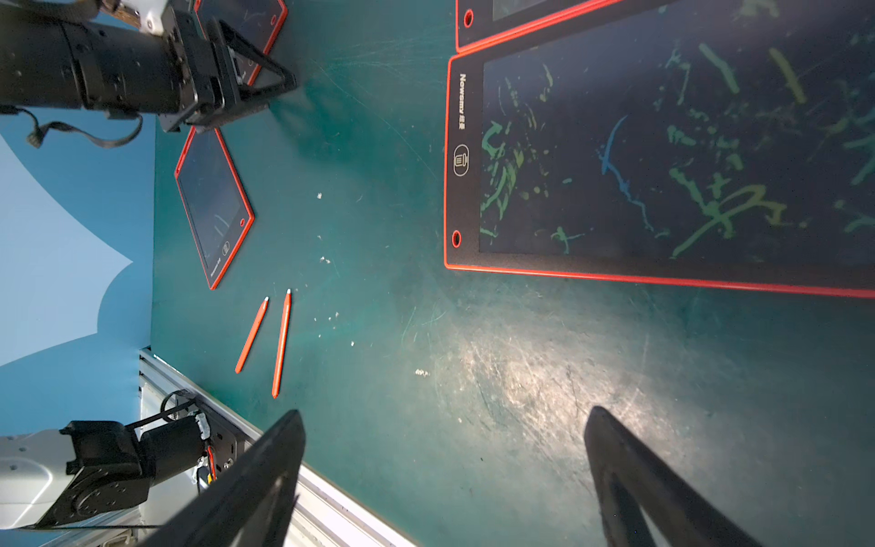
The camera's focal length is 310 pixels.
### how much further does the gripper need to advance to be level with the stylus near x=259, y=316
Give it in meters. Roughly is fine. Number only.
0.24

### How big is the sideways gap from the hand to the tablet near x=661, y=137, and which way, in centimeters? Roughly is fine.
right 11

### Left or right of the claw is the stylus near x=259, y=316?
left

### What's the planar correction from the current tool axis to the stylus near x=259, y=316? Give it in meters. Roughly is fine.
left 0.22 / down 0.13

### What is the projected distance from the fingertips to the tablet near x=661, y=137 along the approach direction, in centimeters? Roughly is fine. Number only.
11

